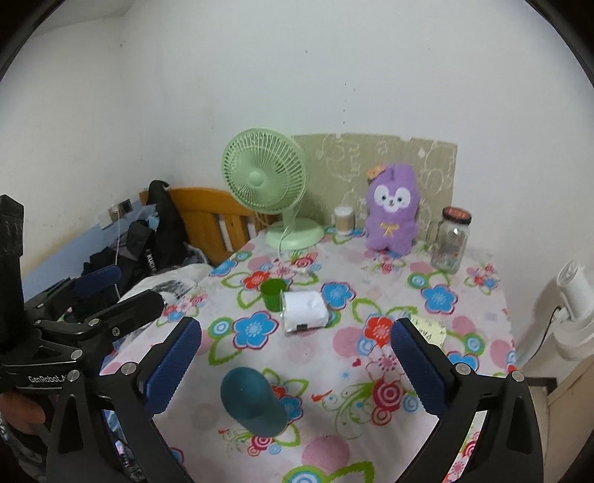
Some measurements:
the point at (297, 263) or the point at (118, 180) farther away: the point at (118, 180)
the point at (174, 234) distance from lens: 95.7 centimetres
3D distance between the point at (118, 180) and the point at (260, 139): 118.0 centimetres
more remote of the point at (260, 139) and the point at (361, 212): the point at (361, 212)
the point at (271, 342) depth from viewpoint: 36.5 centimetres
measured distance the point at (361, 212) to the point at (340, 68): 41.6 centimetres
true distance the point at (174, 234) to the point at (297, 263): 70.8 centimetres
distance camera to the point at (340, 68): 43.2 centimetres
